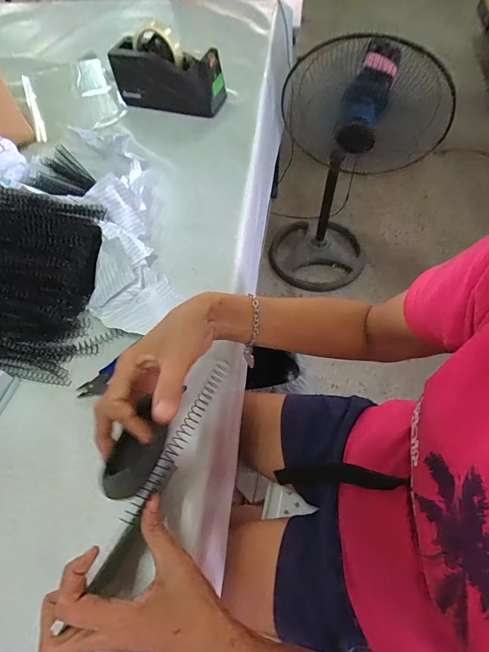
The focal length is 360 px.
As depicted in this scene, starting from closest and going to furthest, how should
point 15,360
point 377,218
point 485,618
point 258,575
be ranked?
point 485,618, point 15,360, point 258,575, point 377,218

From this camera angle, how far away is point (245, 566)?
511mm

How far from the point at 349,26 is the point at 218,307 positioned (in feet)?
6.688

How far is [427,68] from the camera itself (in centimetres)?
68.2

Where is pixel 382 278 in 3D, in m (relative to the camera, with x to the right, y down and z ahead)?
(0.517, -0.176, 1.343)

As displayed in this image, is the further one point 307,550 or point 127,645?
point 307,550

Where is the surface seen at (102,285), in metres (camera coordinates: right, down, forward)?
(-0.185, -0.053, 0.469)

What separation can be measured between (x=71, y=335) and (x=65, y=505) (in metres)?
0.193

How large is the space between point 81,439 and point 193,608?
206 millimetres

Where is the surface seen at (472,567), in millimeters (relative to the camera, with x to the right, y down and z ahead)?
(161, 170, 253)

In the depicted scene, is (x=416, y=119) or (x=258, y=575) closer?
(x=258, y=575)

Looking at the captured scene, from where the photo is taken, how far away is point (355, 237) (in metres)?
1.435

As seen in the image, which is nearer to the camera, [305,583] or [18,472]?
[18,472]

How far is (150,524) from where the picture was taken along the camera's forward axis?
0.291 m

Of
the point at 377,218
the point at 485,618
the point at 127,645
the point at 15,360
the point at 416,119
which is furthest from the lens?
the point at 377,218

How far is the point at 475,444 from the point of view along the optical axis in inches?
10.39

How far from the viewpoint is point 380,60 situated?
809 mm

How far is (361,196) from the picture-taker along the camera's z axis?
4.665 feet

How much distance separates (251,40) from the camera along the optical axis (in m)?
0.932

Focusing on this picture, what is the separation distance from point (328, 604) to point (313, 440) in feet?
0.656

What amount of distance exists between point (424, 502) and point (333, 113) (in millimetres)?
893

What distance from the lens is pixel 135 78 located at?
658mm

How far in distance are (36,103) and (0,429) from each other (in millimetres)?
628
